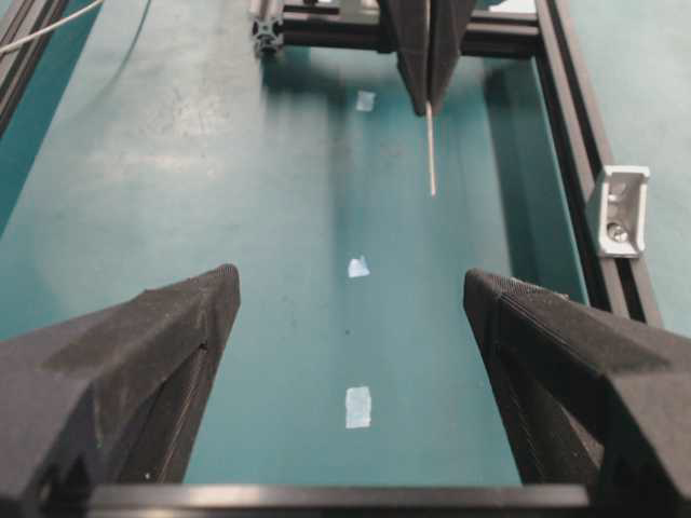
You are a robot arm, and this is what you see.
Operator: is the camera less than 500 mm away from the spot at (672,163)
a. No
b. Yes
Robot: b. Yes
Operator: Estimate, in the real 3D scene, the distance from the spot at (538,476) to the spot at (337,327).
a. 888 mm
b. 409 mm
c. 1925 mm
d. 189 mm
Robot: d. 189 mm
Operator: I'd like the distance from the camera to the spot at (337,327).
a. 307 mm
b. 192 mm
c. 120 mm
Robot: a. 307 mm
Operator: Where along the depth axis is the spot at (222,228), counting from the camera?
a. 118 mm
b. 201 mm
c. 341 mm
d. 579 mm
Robot: c. 341 mm
Operator: Which is farther out, the spot at (538,476) or the spot at (30,311)?
a. the spot at (30,311)
b. the spot at (538,476)
Robot: a. the spot at (30,311)
Operator: Compute the depth of the spot at (354,367) in camera coordinates.
a. 616 mm
b. 295 mm
c. 1288 mm
Robot: b. 295 mm
Operator: Depth estimate for the spot at (596,343), please.
a. 40 mm
b. 65 mm
c. 104 mm
d. 25 mm
Robot: c. 104 mm
